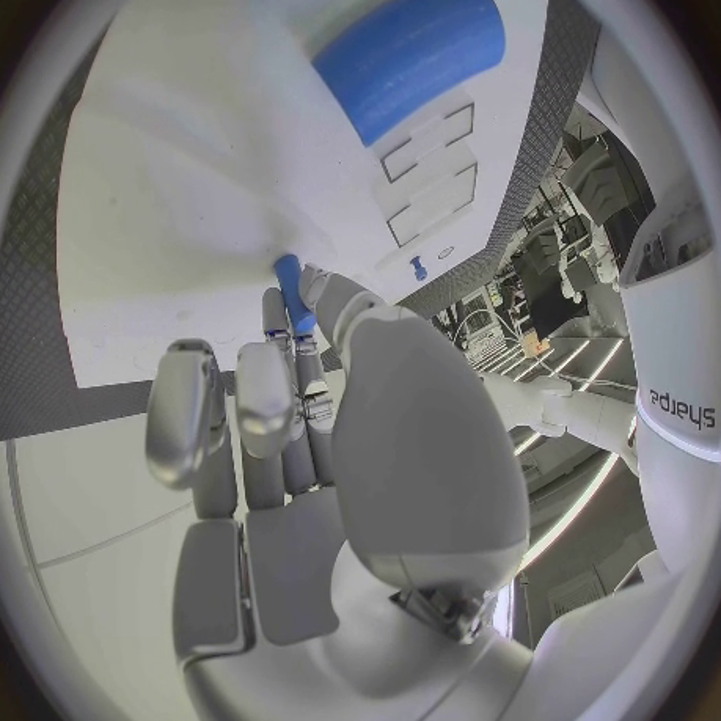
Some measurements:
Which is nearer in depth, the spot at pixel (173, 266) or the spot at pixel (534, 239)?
The spot at pixel (173, 266)
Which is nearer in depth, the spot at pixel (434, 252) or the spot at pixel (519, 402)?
The spot at pixel (434, 252)
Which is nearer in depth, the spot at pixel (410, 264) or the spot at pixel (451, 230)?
The spot at pixel (451, 230)
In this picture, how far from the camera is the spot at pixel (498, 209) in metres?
0.190 meters
